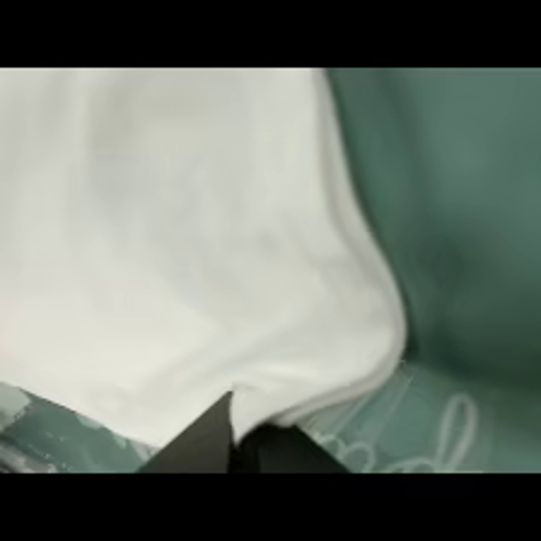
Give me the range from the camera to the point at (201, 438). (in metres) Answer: 0.150 metres.
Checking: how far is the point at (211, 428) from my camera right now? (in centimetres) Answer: 15.7 centimetres.
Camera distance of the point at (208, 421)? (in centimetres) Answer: 16.3 centimetres.
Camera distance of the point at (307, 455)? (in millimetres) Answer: 141 millimetres.
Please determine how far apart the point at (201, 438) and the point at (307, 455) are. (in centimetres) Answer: 2.9 centimetres.
